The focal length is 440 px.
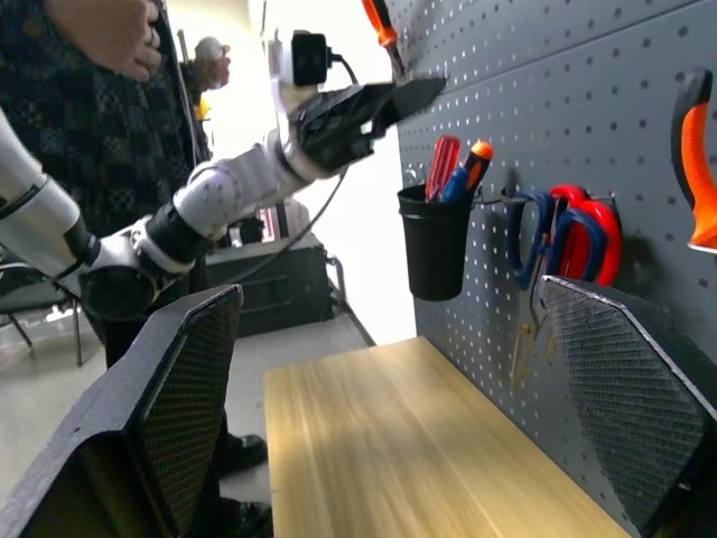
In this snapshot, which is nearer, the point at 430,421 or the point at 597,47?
the point at 597,47

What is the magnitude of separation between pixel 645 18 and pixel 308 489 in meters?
0.486

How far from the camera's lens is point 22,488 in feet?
0.170

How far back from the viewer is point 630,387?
73 mm

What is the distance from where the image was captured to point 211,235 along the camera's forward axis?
425 mm

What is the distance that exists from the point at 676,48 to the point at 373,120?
0.205 m

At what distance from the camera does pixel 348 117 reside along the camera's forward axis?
1.194ft

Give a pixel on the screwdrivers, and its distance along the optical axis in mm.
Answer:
(459, 174), 436 mm

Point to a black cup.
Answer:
[434, 242]

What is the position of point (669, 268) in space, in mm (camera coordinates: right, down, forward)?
(201, 0, 276)

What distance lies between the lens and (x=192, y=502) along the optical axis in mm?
73

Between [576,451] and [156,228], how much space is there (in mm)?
450

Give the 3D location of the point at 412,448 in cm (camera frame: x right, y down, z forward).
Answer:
(6.9, 20.5, 49.8)

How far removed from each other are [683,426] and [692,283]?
0.256m

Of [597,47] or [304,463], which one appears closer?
[597,47]

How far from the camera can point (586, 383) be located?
8.7cm

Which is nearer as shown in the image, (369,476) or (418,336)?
(369,476)

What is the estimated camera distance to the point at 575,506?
1.286 feet

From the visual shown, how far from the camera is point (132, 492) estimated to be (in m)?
0.061
